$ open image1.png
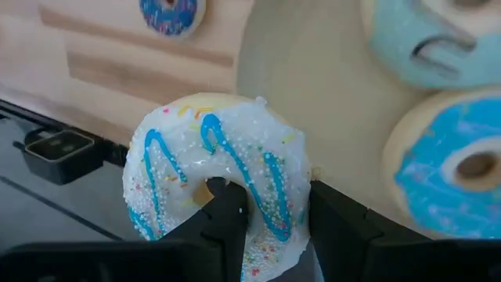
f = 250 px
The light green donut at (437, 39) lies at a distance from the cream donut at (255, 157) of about 90 millimeters.
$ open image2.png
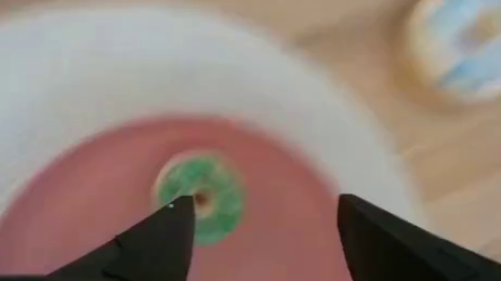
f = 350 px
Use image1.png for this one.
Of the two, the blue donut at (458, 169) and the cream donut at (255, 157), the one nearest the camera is the cream donut.
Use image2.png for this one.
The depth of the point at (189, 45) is 208 millimeters.
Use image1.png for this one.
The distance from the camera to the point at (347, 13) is 130 millimeters.
